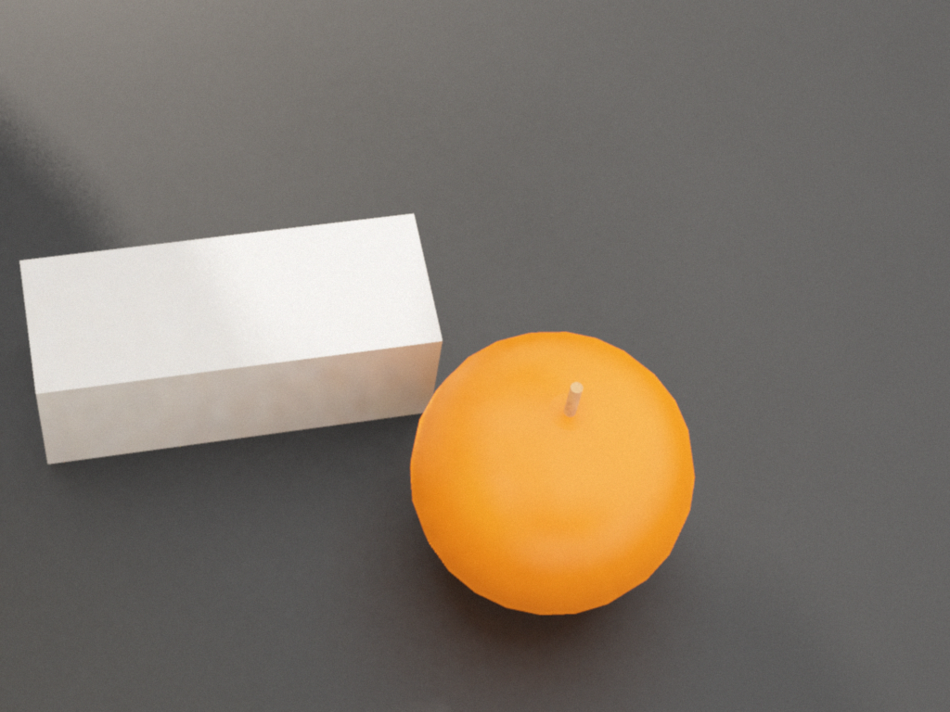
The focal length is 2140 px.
(1) Range to the point at (x=286, y=362)? Roughly is fine.
Solution: About 46 cm
(2) Range to the block at (x=230, y=336)? Roughly is fine.
Solution: About 46 cm
(3) Range to the point at (x=667, y=625)? Roughly is fine.
Solution: About 47 cm
(4) Range to the point at (x=102, y=339)? Roughly is fine.
Solution: About 45 cm
